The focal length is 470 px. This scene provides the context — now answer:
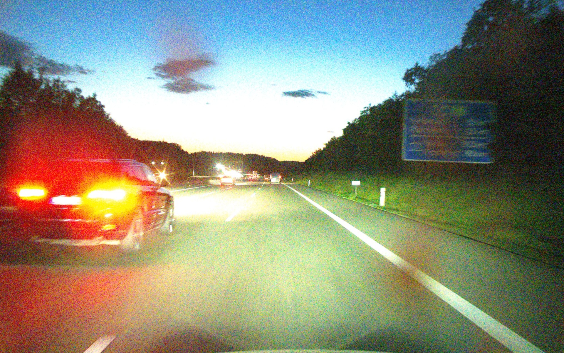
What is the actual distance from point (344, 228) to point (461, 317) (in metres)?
8.85

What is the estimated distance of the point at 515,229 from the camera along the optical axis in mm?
15466

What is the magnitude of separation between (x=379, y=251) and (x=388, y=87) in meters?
16.0

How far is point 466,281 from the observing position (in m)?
7.25

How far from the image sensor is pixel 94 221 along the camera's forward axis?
22.4 feet

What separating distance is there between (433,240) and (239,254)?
522 cm

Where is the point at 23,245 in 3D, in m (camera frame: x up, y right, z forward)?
(-0.79, -3.06, 5.52)

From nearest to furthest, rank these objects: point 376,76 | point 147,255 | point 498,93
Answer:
point 147,255 → point 376,76 → point 498,93

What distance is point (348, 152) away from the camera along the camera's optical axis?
74.0 m

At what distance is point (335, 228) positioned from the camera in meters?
14.0

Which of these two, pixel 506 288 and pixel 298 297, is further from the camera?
pixel 506 288

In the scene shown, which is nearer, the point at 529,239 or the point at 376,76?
the point at 529,239

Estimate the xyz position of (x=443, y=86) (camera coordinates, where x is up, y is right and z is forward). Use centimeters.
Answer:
(510, 963, 2922)

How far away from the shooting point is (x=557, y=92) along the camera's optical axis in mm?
20348

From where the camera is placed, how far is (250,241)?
11047 millimetres

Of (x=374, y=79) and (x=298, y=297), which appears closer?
(x=298, y=297)

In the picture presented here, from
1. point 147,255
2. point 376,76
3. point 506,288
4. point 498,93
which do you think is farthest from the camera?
point 498,93

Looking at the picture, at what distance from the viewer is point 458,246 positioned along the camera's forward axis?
1098cm

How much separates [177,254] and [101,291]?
286 cm

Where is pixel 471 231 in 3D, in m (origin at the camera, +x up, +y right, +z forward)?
(-1.64, 5.50, 14.17)

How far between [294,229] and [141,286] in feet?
24.2

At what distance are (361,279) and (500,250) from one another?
4820mm

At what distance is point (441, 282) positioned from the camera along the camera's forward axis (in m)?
7.01
